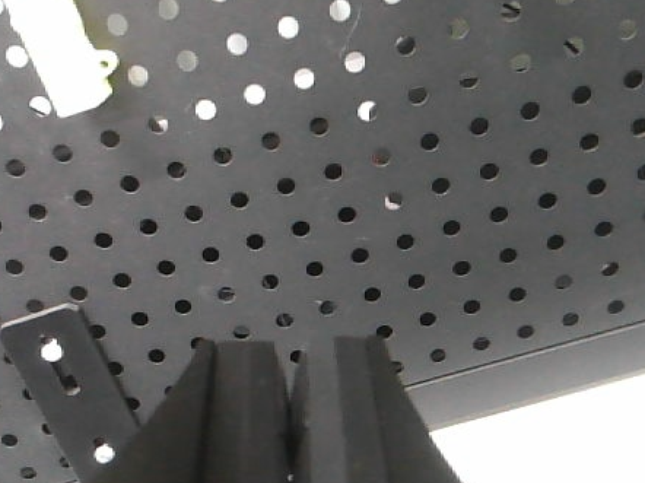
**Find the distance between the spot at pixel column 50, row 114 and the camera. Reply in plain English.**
The distance from the camera to the spot at pixel column 50, row 114 is 8.4in.

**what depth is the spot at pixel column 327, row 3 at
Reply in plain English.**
The camera depth at the spot at pixel column 327, row 3 is 8.0in.

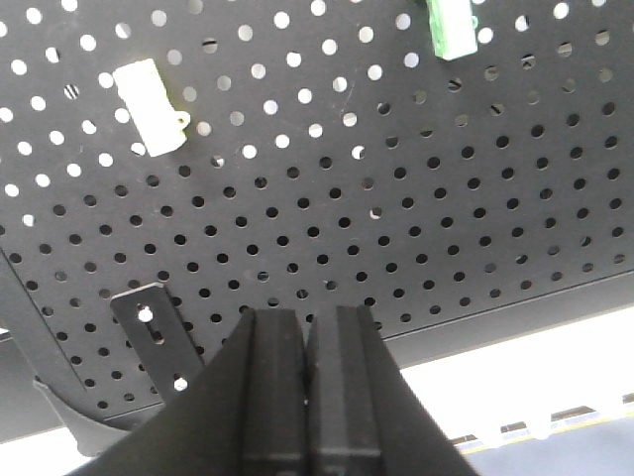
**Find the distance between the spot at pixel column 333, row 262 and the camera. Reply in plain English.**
The distance from the camera to the spot at pixel column 333, row 262 is 9.6in.

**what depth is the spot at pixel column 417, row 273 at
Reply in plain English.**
The camera depth at the spot at pixel column 417, row 273 is 9.7in.

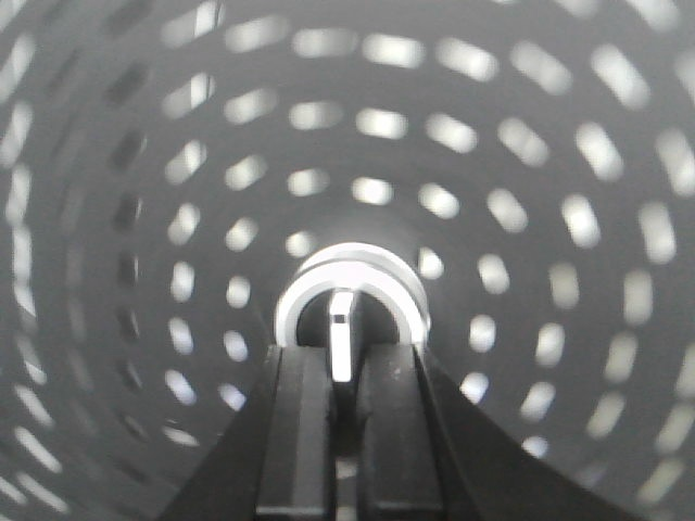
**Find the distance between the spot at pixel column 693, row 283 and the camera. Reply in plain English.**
The distance from the camera to the spot at pixel column 693, row 283 is 4.7in.

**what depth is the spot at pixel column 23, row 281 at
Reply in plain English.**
The camera depth at the spot at pixel column 23, row 281 is 5.7in.

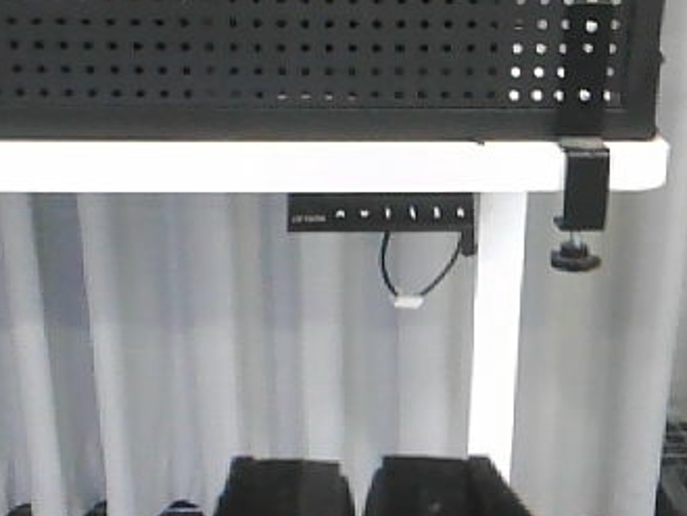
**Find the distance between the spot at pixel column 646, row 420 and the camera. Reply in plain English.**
The distance from the camera to the spot at pixel column 646, row 420 is 61.0in.

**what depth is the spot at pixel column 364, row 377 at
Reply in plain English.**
The camera depth at the spot at pixel column 364, row 377 is 62.0in.

